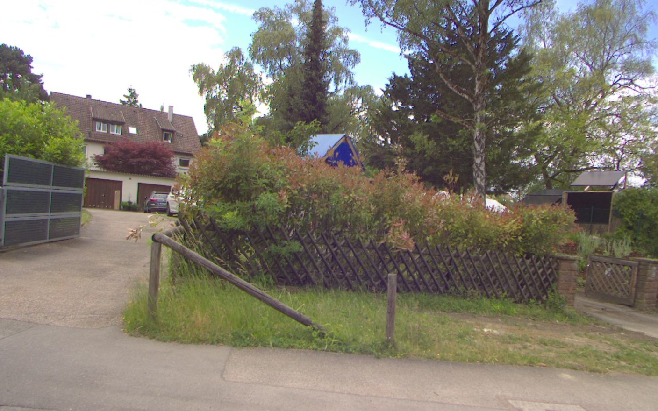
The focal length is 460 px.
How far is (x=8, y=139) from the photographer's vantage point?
1010cm

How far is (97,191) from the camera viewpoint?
34471 mm

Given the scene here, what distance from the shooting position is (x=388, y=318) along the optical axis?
6159 millimetres

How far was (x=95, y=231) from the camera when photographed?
13636 mm

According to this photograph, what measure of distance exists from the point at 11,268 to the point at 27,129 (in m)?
4.05

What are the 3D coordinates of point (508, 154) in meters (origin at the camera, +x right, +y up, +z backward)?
(6.55, 1.76, -16.73)

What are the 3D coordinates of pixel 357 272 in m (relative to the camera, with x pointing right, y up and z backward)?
(0.48, -1.09, -7.78)

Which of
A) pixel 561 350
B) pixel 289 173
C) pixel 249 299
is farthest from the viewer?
pixel 289 173

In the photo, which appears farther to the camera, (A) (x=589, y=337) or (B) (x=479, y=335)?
(A) (x=589, y=337)

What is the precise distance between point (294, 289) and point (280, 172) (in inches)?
72.6

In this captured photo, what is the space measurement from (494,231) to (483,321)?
2250mm

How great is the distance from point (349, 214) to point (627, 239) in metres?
13.4

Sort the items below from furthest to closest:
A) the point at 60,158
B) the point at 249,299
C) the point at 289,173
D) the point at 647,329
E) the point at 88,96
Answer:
the point at 88,96 → the point at 60,158 → the point at 647,329 → the point at 289,173 → the point at 249,299

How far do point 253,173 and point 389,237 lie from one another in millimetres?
2397

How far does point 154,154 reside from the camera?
4370 centimetres

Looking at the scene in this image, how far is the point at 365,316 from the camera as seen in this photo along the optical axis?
620 cm

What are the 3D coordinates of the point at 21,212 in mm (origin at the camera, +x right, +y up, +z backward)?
(-6677, -163, -10266)

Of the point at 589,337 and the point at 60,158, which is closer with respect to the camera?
the point at 589,337

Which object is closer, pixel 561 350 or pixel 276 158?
pixel 561 350

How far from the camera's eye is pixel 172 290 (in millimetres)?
5818

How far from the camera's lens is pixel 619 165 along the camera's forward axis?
2075 cm

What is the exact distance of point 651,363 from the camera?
604 centimetres

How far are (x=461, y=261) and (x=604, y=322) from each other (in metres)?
3.18
